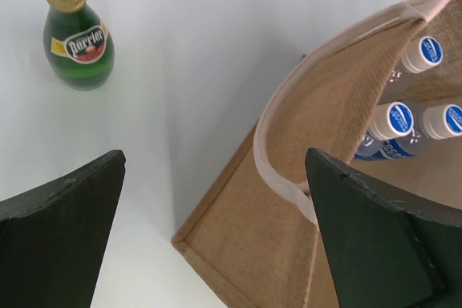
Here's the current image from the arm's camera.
- approach-axis distance from the gripper tips to the green bottle at (79, 43): 14 cm
- gripper lateral delta to the blue-labelled bottle at (443, 121): right 21 cm
- the Pocari Sweat bottle at (392, 123) z-depth: 26 cm
- fingertip plane to the blue-labelled bottle at (443, 121): 9 cm
- the bag at (249, 239) lateral offset from the jaws: right 3 cm
- hand lateral shift for the green bottle at (79, 43): left 12 cm
